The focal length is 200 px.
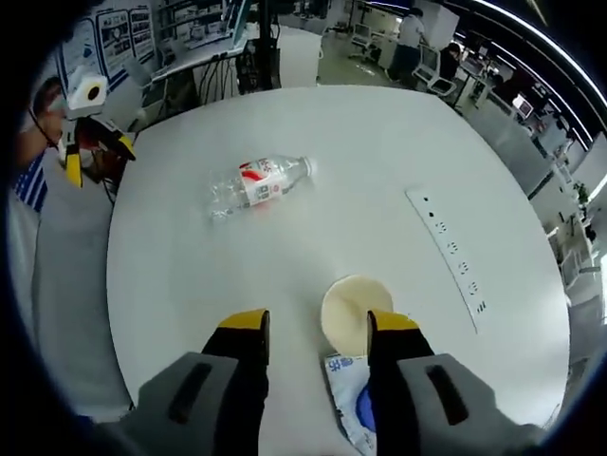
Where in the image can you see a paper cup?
[349, 309]

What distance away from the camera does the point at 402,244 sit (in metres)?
0.280

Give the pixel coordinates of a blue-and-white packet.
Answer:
(353,399)

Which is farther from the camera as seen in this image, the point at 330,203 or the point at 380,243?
the point at 330,203

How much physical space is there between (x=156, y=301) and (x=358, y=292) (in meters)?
0.269

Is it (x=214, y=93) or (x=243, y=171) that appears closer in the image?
(x=243, y=171)

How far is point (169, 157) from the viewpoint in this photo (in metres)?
0.334

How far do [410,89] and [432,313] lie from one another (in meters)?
3.430

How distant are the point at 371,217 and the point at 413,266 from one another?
0.101 m

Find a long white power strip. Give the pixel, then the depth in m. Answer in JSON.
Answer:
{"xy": [453, 252], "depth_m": 0.281}

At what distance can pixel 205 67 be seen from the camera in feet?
3.639

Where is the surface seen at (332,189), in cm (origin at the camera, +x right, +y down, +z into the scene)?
(3.1, -5.1, 31.9)

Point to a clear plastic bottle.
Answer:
(261, 185)

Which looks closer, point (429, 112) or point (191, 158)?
point (191, 158)

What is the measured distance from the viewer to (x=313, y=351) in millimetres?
200

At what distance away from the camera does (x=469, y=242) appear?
0.962 feet

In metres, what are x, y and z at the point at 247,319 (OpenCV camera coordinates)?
(-0.033, 0.049, 0.088)

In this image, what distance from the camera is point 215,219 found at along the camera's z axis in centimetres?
27.4

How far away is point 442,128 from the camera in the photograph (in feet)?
1.636

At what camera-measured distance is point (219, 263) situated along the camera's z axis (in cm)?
24.3

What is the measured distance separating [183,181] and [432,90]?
277.9 centimetres
